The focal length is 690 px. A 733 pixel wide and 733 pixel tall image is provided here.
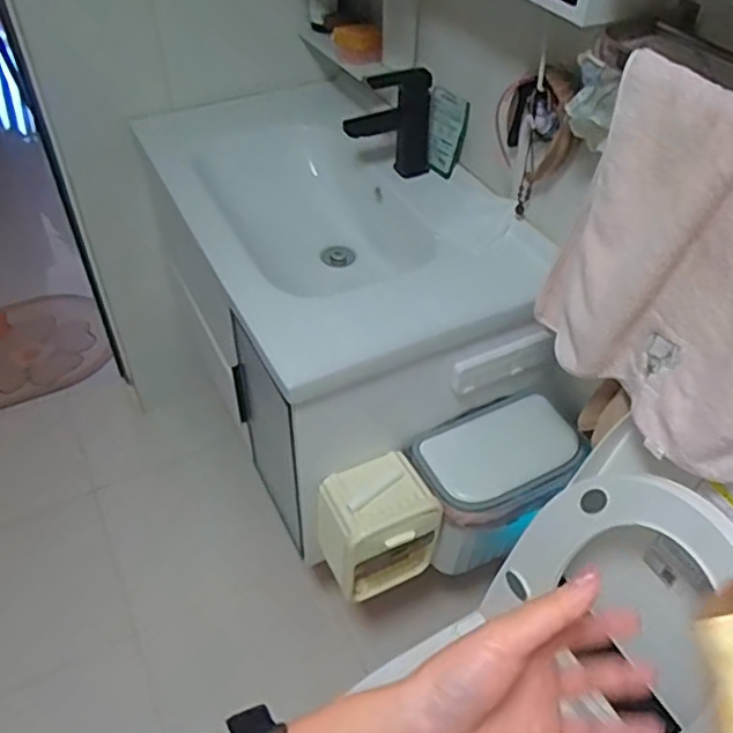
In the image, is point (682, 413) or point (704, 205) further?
point (682, 413)

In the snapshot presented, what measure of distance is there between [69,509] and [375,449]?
2.974 ft

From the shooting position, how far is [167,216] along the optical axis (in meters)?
1.65

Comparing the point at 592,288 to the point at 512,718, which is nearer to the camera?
the point at 512,718

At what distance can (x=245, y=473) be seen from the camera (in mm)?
1737

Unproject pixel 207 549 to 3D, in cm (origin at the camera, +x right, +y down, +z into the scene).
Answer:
(-39.2, 45.2, 170.4)

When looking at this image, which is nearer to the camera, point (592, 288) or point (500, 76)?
point (592, 288)

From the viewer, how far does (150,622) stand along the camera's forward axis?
1642 mm

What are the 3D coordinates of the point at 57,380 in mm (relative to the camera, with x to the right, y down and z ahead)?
(-789, 37, 1762)

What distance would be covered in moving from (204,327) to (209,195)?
0.52 meters

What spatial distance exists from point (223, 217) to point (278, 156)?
0.16m

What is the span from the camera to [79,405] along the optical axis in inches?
64.83

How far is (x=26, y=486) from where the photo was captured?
155.2 cm

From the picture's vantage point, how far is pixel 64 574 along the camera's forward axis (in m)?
1.58

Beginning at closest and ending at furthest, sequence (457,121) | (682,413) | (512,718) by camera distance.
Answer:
(512,718) → (682,413) → (457,121)

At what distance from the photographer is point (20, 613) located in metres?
1.52

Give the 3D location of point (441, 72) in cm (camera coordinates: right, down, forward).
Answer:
(13.0, -51.5, 120.8)

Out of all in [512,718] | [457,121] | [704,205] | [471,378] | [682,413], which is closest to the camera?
[512,718]

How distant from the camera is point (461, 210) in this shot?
45.13 inches

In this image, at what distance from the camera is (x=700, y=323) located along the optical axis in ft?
2.18

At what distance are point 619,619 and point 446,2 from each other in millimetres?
1052

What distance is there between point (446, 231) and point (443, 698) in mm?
890

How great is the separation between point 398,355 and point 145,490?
0.97m
